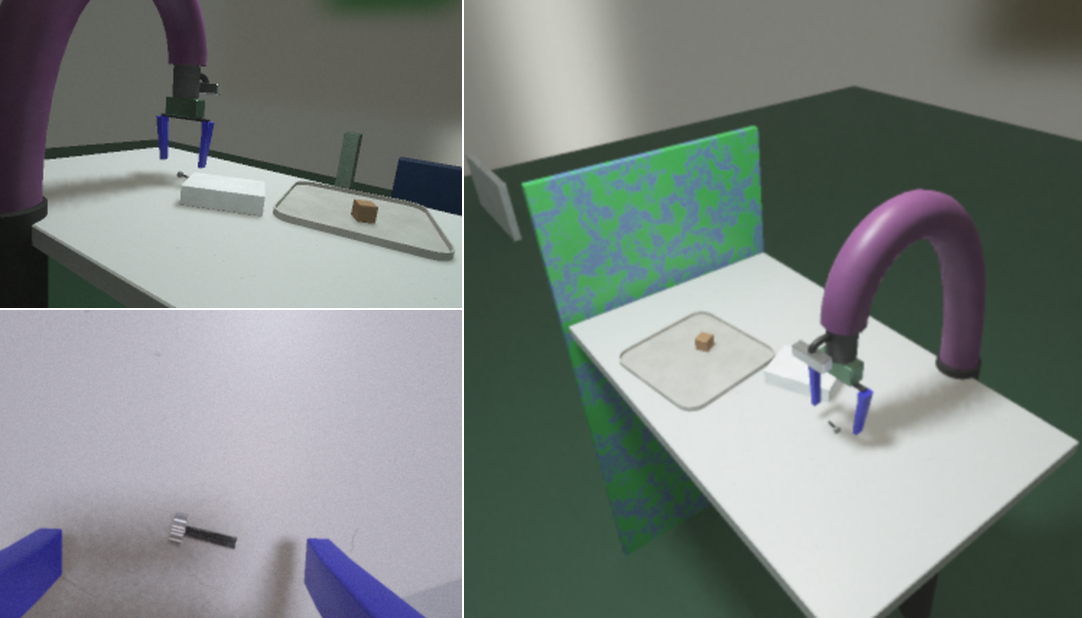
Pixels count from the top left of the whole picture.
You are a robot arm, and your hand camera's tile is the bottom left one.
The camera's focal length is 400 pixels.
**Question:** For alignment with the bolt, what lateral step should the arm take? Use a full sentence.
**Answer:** With respect to the gripper tips, the lateral displacement of the bolt is 0.008 metres right.

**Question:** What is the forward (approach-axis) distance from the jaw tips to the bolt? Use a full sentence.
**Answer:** The approach depth from the fingertips to the bolt is about 0.025 metres.

